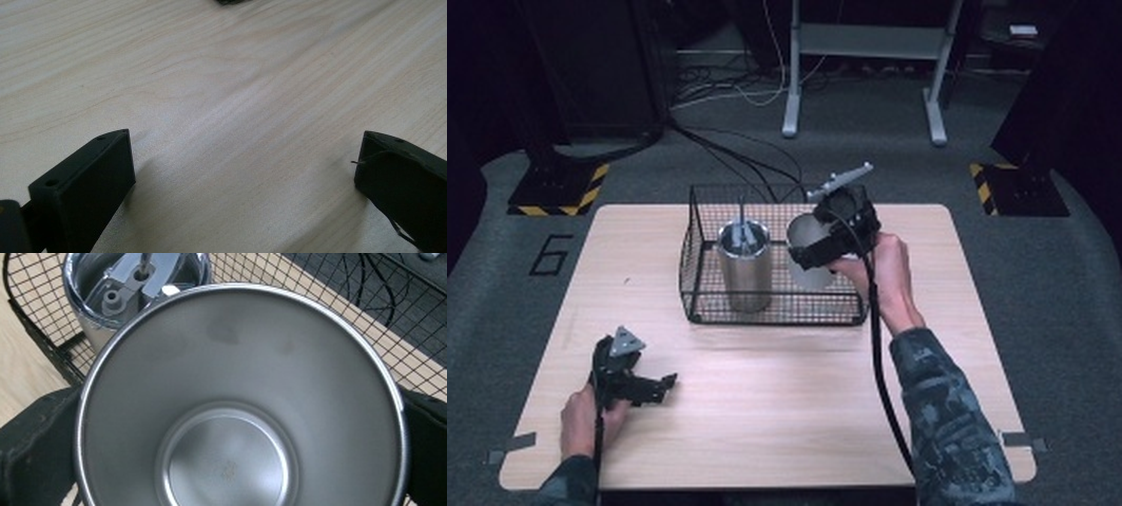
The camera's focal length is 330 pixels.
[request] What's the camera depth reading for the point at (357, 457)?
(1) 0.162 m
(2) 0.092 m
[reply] (2) 0.092 m
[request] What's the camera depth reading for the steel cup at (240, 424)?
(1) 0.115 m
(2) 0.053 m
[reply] (1) 0.115 m
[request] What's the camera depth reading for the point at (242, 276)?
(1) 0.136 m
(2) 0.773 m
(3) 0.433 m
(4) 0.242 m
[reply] (3) 0.433 m
